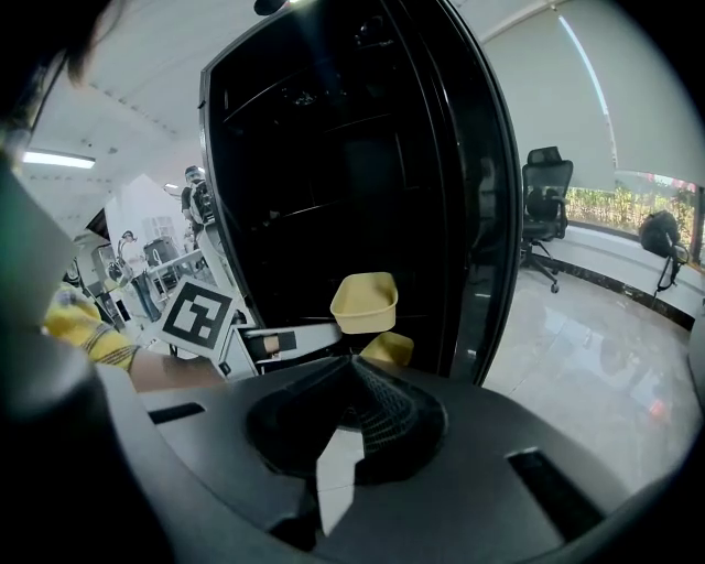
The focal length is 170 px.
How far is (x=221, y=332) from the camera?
4.58 inches

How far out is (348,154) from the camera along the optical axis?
0.32 meters

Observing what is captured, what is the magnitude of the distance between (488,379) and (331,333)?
2.041 ft

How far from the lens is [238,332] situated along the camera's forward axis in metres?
0.13

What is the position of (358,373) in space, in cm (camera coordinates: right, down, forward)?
(0.3, 5.9, 9.5)

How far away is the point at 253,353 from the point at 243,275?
0.13 m

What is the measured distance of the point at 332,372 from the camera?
0.09 m

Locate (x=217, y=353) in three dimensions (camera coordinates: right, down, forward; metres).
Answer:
(-0.112, 0.061, 0.107)

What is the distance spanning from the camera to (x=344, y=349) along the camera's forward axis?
43.3cm

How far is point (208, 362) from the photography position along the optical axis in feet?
0.34

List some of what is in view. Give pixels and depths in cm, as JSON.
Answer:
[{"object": "mini fridge", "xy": [321, 175], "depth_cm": 35.4}]

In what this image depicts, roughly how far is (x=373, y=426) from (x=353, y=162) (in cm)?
42.6

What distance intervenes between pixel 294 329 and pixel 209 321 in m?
0.08

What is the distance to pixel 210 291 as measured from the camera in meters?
0.12

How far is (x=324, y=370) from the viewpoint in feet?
0.28
